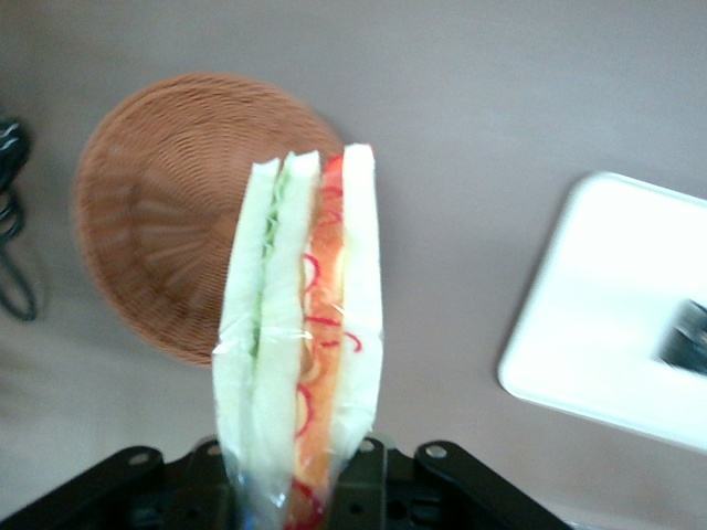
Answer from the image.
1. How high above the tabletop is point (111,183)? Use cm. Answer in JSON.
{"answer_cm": 3.3}
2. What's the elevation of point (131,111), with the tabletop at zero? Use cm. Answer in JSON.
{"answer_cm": 4.9}
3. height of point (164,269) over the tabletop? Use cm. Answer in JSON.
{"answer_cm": 1.6}
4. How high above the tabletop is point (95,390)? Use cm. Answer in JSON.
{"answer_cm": 0.0}
